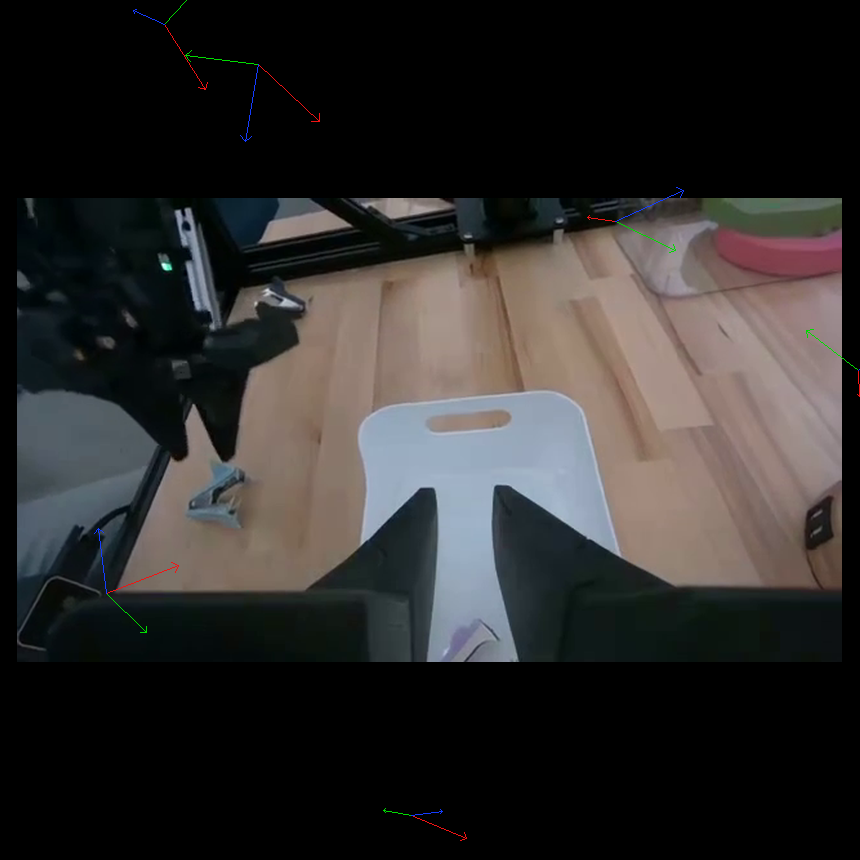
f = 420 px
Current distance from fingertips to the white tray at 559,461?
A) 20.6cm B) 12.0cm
A

